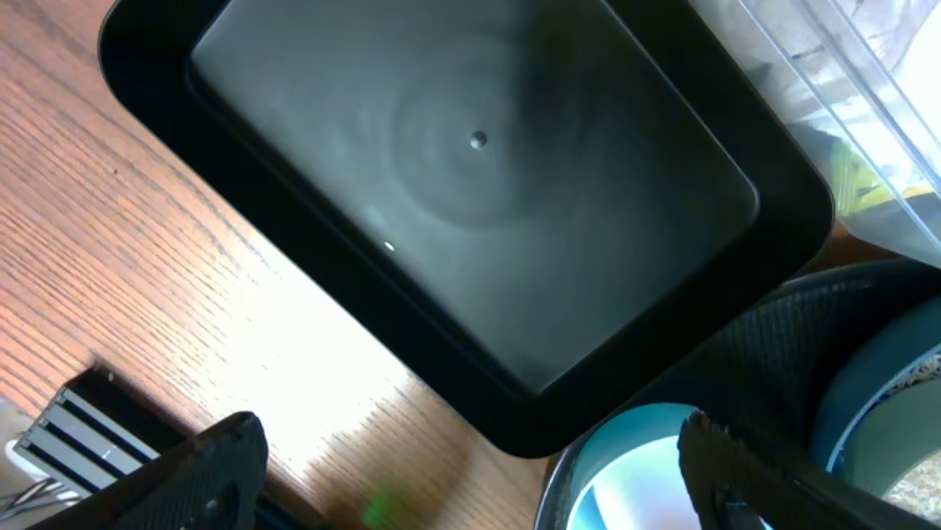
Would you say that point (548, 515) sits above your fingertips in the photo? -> no
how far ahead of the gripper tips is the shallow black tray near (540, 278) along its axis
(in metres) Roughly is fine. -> 0.15 m
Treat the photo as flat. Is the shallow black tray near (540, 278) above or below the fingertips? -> above
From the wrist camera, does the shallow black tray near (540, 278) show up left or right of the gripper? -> right
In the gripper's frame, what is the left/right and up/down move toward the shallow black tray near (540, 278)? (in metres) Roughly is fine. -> 0.03 m to the right / 0.04 m down
